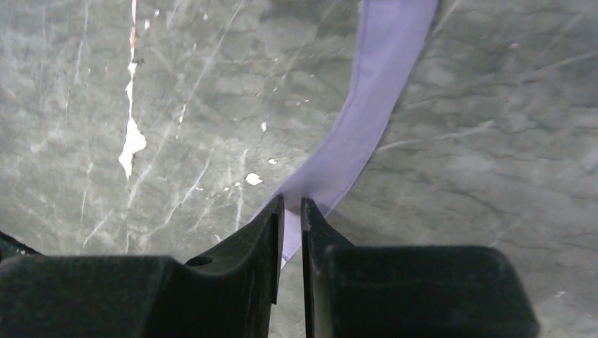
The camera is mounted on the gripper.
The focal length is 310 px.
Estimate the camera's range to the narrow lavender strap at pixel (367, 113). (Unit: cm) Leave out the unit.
13.2
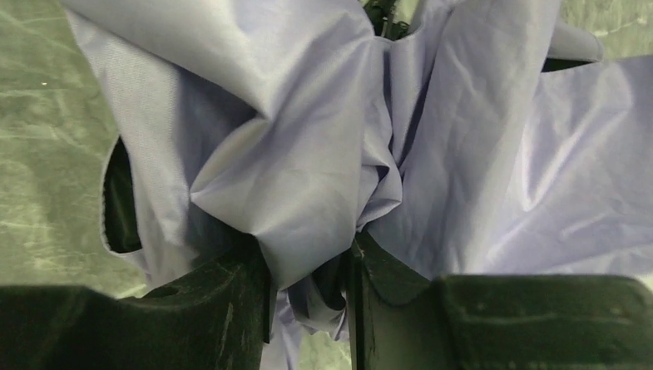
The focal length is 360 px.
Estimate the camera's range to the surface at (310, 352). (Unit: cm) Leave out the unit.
21.0
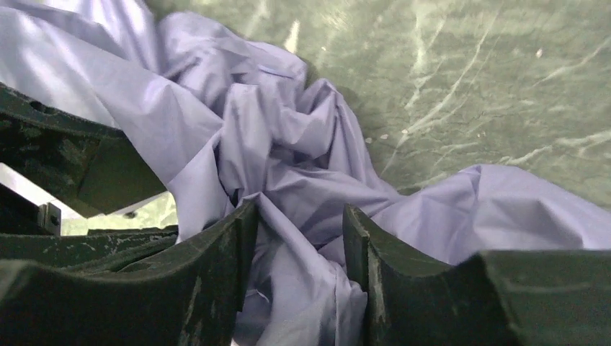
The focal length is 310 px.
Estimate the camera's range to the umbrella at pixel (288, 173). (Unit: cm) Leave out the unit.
15.6
